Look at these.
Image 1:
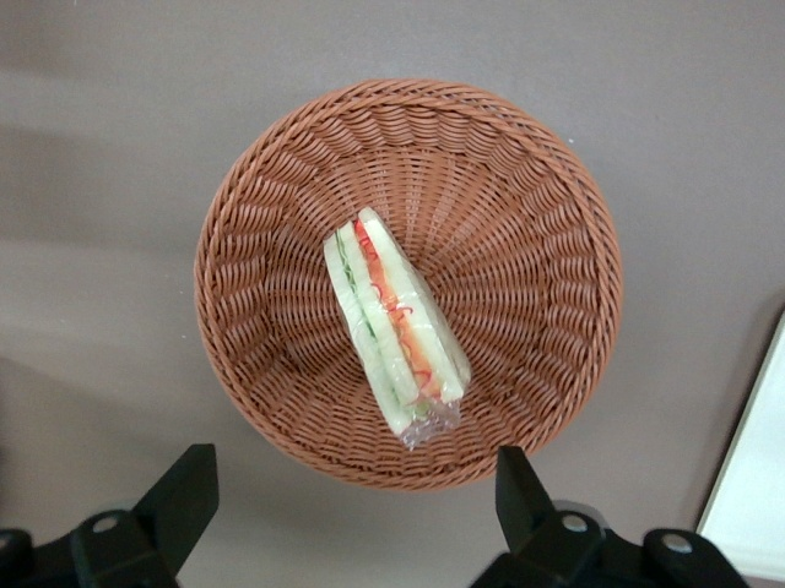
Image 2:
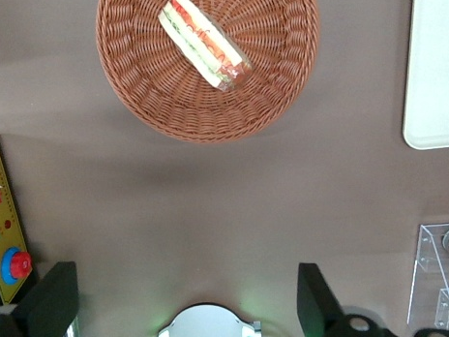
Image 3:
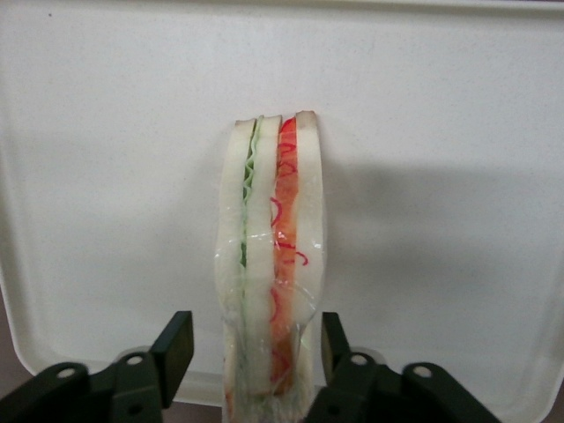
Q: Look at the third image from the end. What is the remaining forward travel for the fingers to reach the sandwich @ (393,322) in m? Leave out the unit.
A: 0.127
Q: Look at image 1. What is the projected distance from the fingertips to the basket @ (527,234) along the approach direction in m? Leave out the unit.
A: 0.200
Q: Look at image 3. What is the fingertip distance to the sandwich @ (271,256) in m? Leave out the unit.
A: 0.039
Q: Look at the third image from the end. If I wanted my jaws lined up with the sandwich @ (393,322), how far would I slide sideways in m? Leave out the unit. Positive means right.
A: 0.011
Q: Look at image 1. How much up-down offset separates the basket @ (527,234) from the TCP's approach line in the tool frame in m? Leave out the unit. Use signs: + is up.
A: 0.069
